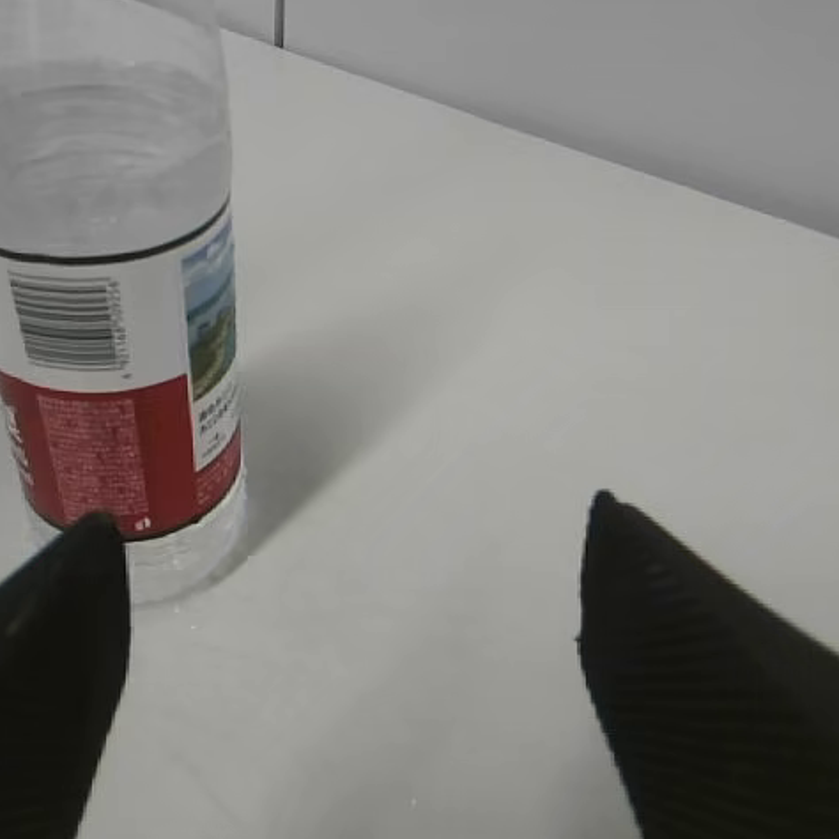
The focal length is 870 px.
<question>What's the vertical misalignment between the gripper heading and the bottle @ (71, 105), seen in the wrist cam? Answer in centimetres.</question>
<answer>up 5.2 centimeters</answer>
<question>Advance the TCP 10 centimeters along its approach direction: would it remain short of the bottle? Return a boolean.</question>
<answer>false</answer>
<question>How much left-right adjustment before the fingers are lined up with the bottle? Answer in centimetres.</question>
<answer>left 5.4 centimeters</answer>
